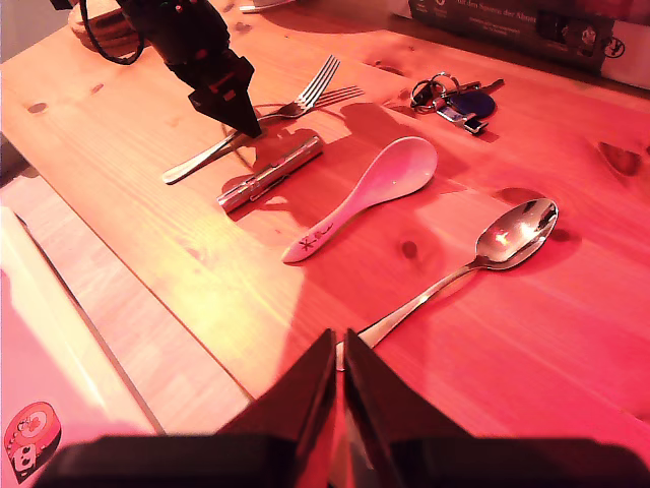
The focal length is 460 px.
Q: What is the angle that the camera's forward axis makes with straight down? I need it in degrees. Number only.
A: 39
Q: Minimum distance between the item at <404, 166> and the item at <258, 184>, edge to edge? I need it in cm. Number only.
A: 7
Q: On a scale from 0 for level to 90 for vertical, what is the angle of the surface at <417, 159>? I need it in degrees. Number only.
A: 76
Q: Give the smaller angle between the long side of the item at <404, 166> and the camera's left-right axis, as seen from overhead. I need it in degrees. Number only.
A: 30
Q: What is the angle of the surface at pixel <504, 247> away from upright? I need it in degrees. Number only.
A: 69
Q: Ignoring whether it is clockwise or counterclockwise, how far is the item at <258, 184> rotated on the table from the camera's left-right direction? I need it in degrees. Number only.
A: 36
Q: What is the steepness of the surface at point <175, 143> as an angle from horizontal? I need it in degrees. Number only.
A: 0
